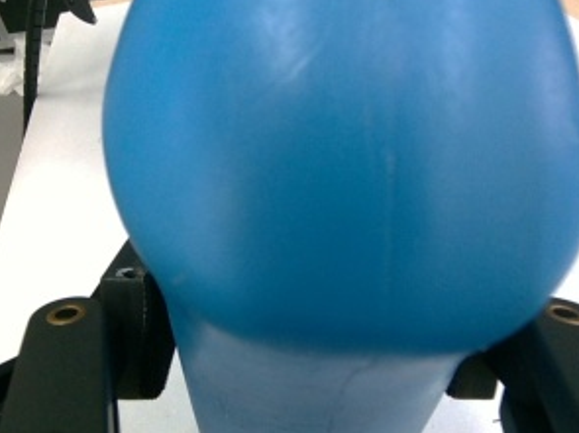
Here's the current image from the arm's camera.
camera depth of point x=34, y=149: 30.0 cm
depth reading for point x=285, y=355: 5.5 cm
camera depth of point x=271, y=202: 4.7 cm
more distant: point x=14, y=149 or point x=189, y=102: point x=14, y=149
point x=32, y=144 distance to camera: 30.5 cm
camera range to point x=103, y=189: 27.0 cm
